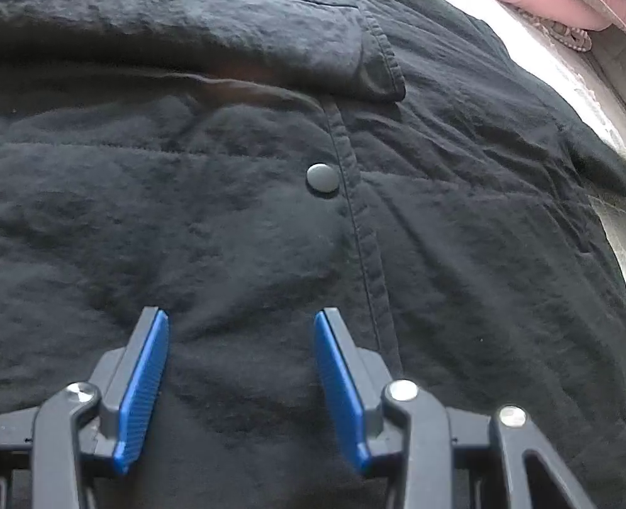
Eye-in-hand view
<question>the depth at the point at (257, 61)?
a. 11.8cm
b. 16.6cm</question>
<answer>b.</answer>
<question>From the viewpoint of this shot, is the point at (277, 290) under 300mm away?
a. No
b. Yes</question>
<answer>b.</answer>
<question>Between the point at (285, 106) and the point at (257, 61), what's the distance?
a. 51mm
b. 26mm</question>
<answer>b.</answer>
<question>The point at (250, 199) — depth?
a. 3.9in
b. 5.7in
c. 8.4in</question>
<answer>b.</answer>
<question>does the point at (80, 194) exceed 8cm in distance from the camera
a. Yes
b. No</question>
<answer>a.</answer>
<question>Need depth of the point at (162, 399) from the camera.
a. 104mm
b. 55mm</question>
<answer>a.</answer>
